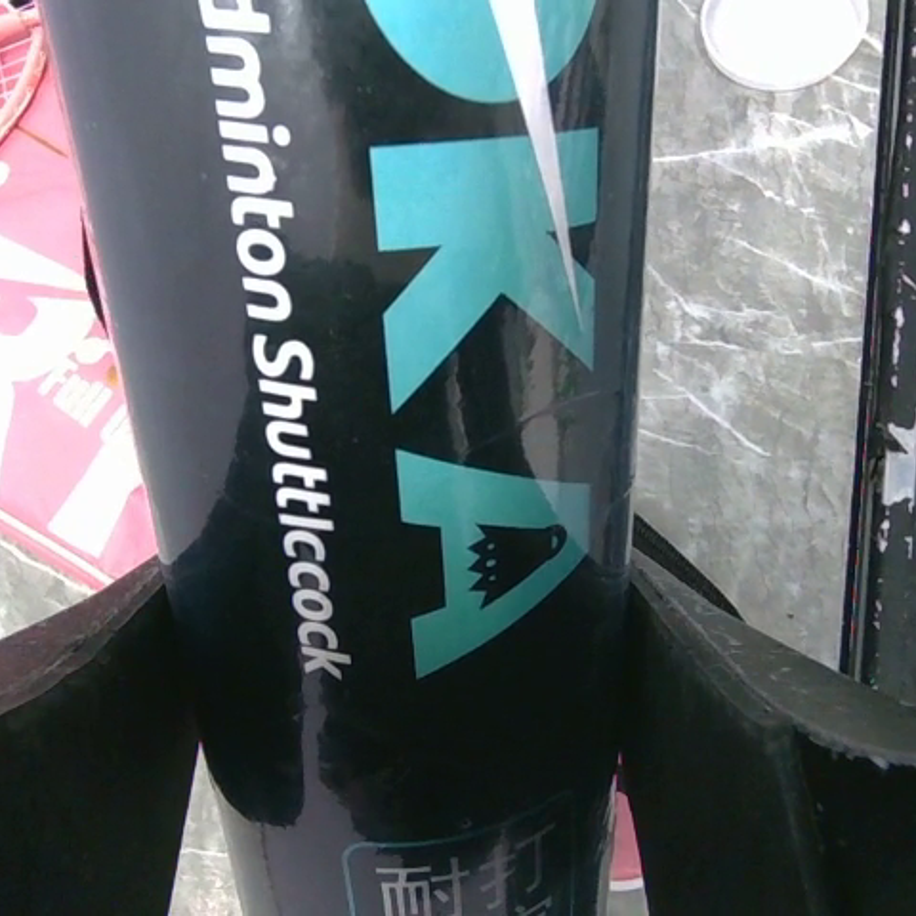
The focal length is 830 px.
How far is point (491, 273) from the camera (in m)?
0.077
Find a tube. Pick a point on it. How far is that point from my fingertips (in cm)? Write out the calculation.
Where the fingertips would meet: at (418, 560), depth ~ 14.9 cm
Tube: at (367, 161), depth ~ 7.1 cm
Ahead = object depth - fingertip depth = 7.1 - 14.9 = -7.8 cm
Right of the fingertips ~ -0.1 cm
Down from the fingertips ~ -4.3 cm
Total distance = sqrt(ahead**2 + right**2 + down**2) = sqrt((-7.8)**2 + (-0.1)**2 + (-4.3)**2) = 8.9 cm
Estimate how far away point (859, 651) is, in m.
0.281
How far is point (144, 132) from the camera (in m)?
0.074
